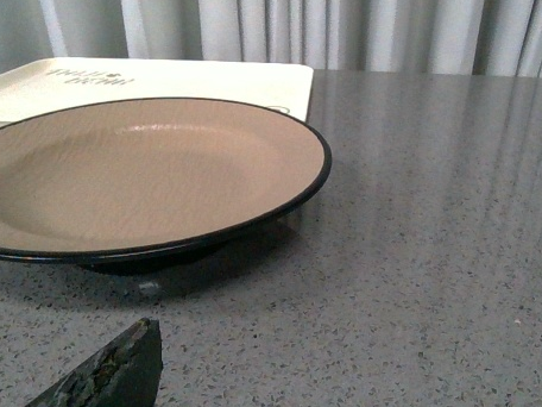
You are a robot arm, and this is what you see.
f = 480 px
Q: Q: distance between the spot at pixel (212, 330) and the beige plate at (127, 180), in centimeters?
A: Straight line: 14 centimeters.
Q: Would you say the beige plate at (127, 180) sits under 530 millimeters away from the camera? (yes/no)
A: Yes.
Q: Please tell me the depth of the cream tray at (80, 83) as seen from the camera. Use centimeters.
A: Around 64 centimeters.
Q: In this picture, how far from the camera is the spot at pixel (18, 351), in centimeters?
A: Close to 21 centimeters.
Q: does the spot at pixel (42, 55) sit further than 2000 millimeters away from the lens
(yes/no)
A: No.
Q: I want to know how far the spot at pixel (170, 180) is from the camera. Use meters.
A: 0.32 meters, roughly.
